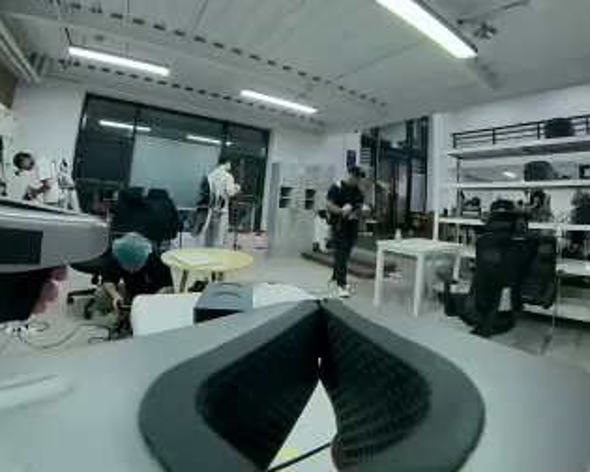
Question: Hey, which is nearer the camera, pixel (454, 94) or pixel (276, 29)?
Answer: pixel (276, 29)

Question: Can you tell how far pixel (143, 45) is from the camera? (Unit: feet)
Answer: 9.6

Question: Need to know if pixel (156, 36) is further from the camera than pixel (321, 122). Return a boolean.
Answer: false

Question: Please compute the straight-line distance between pixel (566, 45) and pixel (143, 45). (Unit: feet)
Answer: 16.6

Question: Say how far pixel (156, 36) is from pixel (276, 29). (Unit: feet)
Answer: 4.6

Question: Pixel (321, 122) and pixel (525, 263): distance? (Unit: feet)
Answer: 14.9

